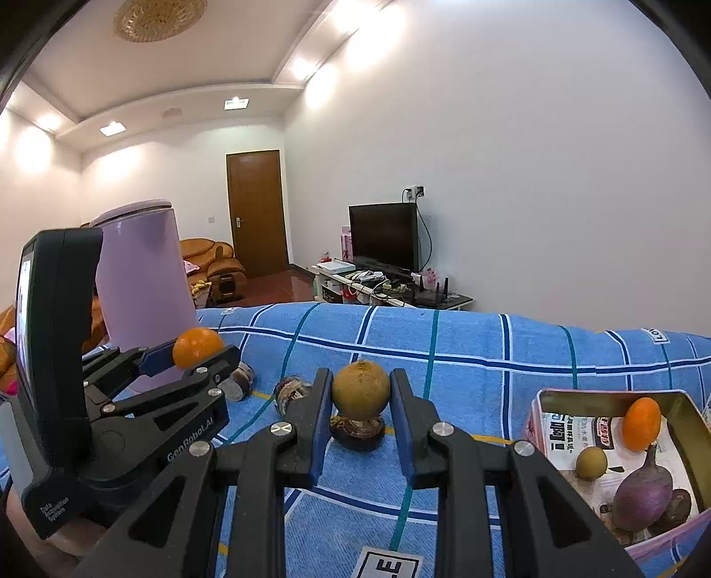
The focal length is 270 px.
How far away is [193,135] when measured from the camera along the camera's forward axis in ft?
10.116

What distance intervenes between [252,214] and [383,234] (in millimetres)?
2935

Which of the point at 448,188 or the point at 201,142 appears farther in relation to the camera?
the point at 201,142

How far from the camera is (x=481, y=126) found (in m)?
1.112

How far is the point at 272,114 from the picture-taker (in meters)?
3.539

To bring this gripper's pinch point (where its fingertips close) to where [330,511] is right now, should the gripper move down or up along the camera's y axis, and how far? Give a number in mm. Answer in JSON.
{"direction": "down", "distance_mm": 104}

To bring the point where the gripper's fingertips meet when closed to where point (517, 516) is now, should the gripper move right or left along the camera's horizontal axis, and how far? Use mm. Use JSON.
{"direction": "right", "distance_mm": 38}

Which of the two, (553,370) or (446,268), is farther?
(446,268)

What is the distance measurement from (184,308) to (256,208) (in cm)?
421.8

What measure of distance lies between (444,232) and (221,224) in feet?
11.567

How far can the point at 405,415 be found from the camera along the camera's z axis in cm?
8.8

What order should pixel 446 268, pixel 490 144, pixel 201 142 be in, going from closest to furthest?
1. pixel 490 144
2. pixel 446 268
3. pixel 201 142

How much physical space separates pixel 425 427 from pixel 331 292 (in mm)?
2352

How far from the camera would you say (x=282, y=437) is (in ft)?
0.238

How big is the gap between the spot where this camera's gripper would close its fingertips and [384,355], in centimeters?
15.3

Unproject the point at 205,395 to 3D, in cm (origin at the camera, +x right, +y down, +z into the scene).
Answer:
(-7.4, 4.3, 11.3)

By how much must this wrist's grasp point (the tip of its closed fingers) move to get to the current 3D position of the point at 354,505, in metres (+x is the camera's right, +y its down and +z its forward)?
(-0.004, 0.101, 0.024)

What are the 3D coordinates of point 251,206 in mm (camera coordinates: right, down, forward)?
(-1697, -1600, 3892)

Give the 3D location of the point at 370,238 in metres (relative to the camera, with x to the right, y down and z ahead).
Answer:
(0.095, -0.517, 2.021)

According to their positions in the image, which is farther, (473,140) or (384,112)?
(384,112)

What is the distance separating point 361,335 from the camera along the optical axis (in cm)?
30.2

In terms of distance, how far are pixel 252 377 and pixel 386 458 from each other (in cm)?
17.5

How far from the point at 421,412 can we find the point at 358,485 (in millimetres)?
128

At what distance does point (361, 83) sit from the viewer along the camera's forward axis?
1.800m

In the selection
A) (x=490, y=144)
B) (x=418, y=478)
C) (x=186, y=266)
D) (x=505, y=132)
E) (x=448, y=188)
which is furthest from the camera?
(x=186, y=266)

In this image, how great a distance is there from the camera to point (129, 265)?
21.4cm

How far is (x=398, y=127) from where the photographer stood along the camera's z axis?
64.42 inches
